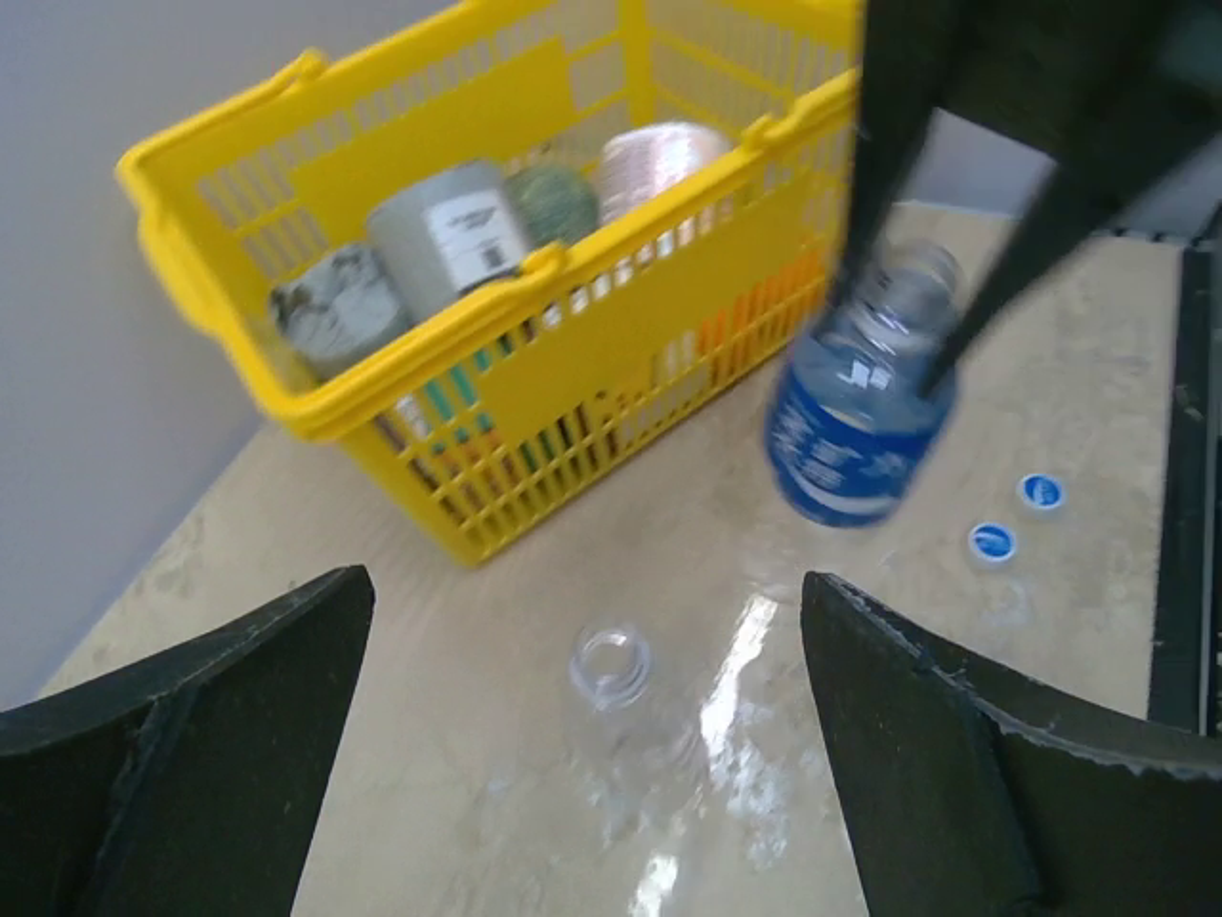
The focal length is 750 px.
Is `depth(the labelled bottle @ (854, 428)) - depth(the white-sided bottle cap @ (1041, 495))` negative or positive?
Negative
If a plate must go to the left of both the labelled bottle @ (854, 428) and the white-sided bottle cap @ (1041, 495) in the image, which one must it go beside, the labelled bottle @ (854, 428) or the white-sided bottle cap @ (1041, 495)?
The labelled bottle
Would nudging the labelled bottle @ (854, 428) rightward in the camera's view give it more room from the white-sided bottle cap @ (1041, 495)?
No
